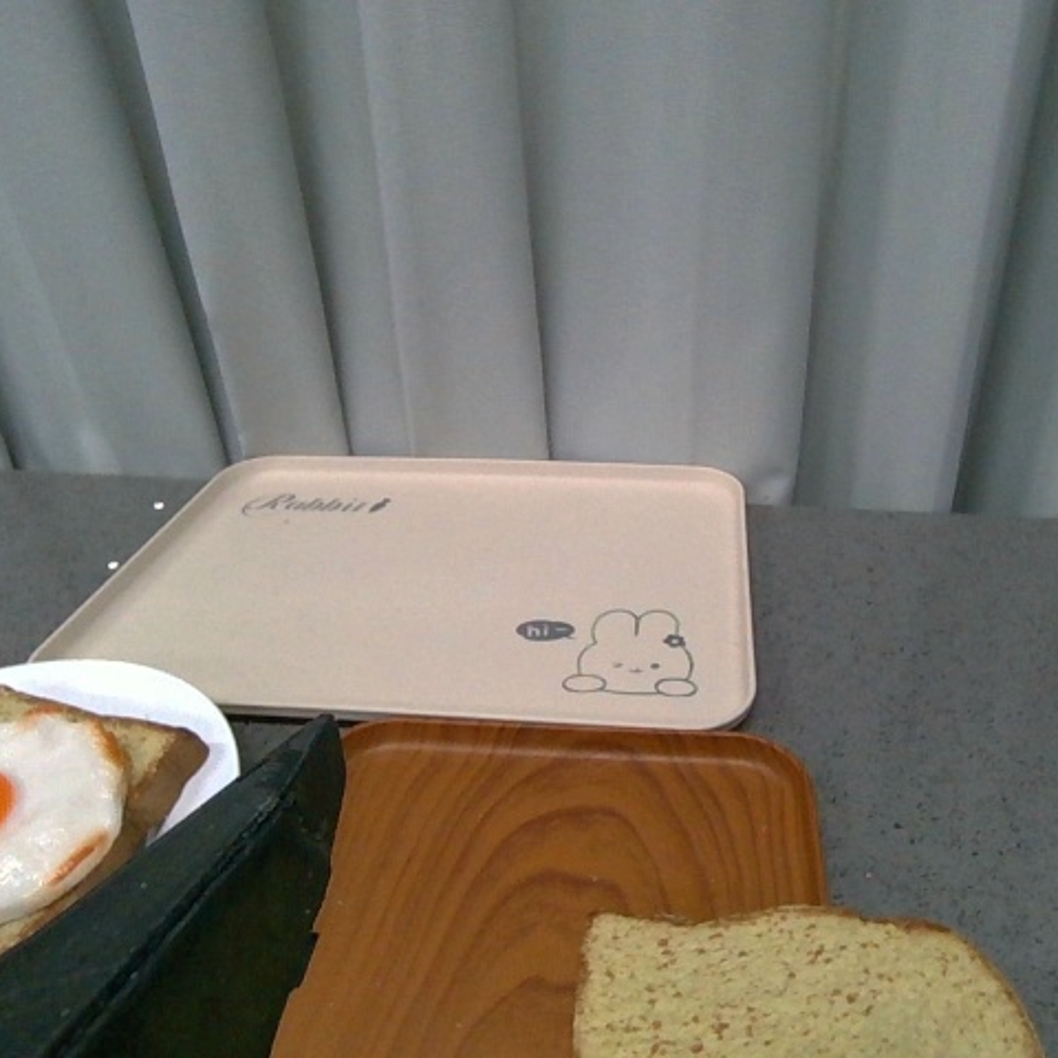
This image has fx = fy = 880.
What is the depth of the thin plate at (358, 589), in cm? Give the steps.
Actual span ≈ 38.2 cm
Edges: (111, 578), (748, 600)
Span in pixels = √((748 - 111)² + (600 - 578)²) = 637 px
Distance from the camera = focal length × actual span / span in pixels = 880 × 38.2 / 637 = 52.8 cm
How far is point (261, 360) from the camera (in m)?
0.603
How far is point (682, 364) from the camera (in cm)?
58.7
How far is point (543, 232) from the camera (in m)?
0.555
